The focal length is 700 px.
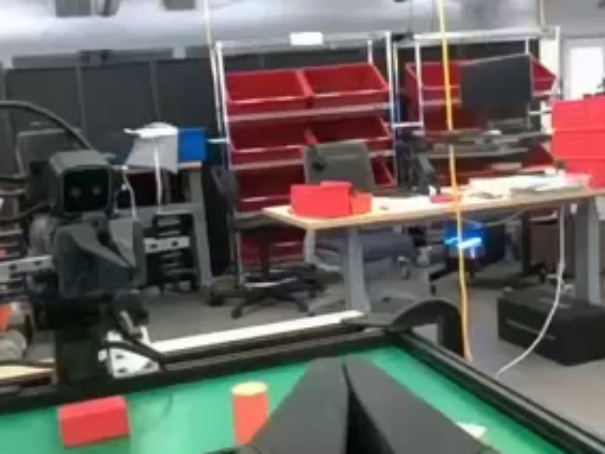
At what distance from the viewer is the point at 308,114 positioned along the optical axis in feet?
13.71

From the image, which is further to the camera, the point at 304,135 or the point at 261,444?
the point at 304,135

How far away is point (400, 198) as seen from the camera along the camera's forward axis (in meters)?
3.04

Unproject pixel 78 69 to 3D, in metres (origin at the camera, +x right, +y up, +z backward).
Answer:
(-1.373, 0.955, -4.211)

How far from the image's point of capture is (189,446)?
58.8 centimetres

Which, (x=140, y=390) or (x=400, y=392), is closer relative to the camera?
(x=400, y=392)

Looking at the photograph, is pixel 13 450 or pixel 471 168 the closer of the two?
pixel 13 450

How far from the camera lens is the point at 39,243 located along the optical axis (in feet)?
1.88

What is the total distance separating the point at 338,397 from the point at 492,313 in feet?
12.24

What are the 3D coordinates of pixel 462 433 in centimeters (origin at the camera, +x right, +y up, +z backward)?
(1.8, -2.3, -7.6)

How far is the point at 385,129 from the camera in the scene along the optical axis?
428.2cm

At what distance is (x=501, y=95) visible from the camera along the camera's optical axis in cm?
372.4

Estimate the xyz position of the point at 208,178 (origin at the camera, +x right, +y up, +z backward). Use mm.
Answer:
(-574, 287, -4191)

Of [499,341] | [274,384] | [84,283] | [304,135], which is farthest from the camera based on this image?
[304,135]

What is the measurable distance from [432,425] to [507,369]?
119.80 inches

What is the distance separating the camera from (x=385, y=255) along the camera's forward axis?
12.543 feet

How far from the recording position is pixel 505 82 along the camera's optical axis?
3726 mm

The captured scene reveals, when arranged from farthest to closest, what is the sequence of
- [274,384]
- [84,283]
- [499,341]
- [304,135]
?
[304,135] > [499,341] > [274,384] > [84,283]

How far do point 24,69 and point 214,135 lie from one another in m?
1.22

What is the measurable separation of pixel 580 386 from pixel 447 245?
1378 millimetres

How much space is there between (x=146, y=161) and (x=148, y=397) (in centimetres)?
345.2

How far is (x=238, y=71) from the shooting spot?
438.2cm

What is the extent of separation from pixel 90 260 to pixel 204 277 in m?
3.63
